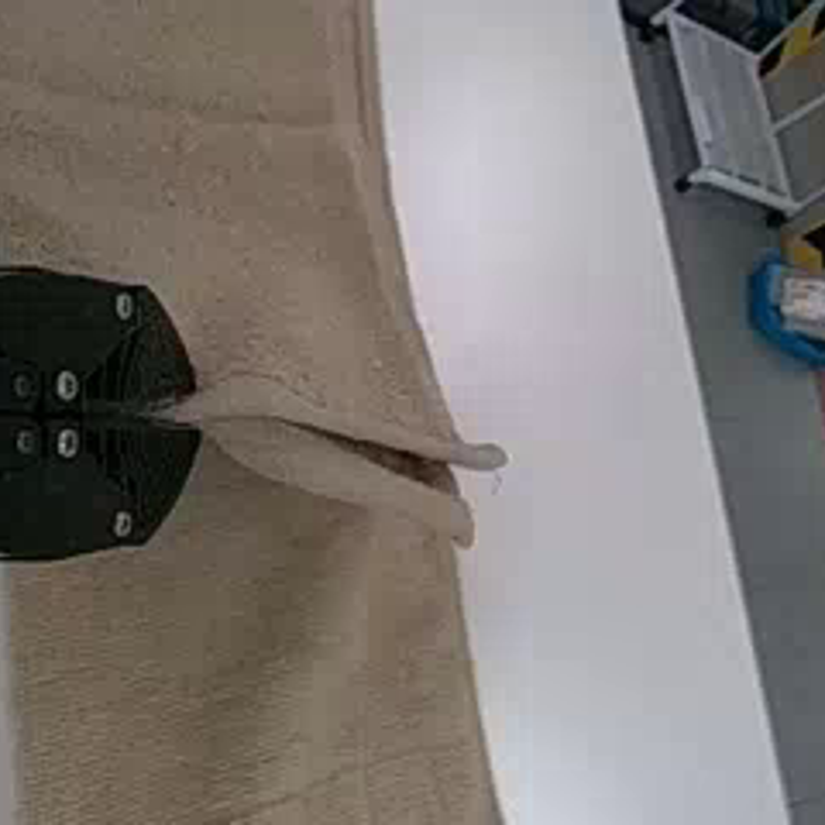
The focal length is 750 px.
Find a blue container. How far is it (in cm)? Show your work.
Location: (771, 324)
Endpoints: (784, 353), (817, 277)
Size in the image = sqrt((817 - 784)^2 + (353 - 277)^2) = 83 px
Real size: about 21.4 cm
Distance from the camera = focal length * real size / size in the image = 750 * 21.4 / 83 = 193.4 cm
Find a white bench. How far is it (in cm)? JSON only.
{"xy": [568, 427], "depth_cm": 39.6}
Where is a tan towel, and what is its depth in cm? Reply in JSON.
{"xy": [173, 685], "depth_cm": 24.8}
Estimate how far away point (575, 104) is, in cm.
49.0
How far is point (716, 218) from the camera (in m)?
2.01
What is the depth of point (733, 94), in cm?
212.2
